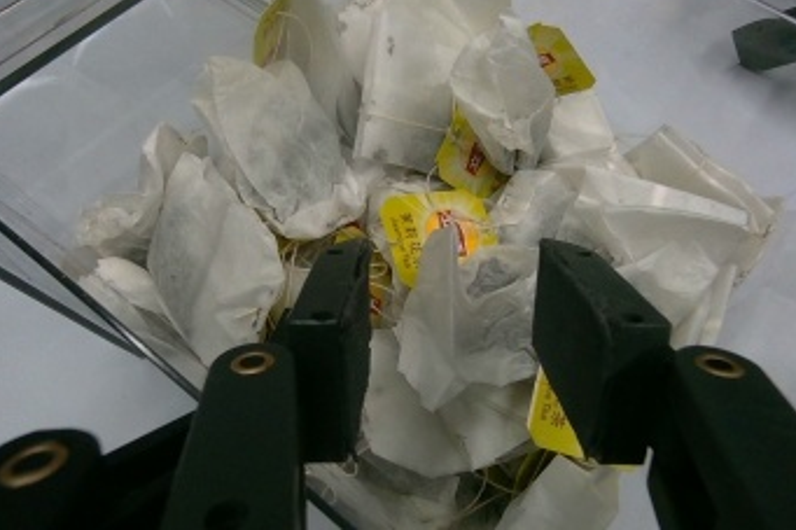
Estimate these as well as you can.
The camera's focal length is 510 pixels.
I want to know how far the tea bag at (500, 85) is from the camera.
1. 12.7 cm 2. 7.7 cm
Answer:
1. 12.7 cm
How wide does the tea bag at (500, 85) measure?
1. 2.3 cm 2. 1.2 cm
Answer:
1. 2.3 cm
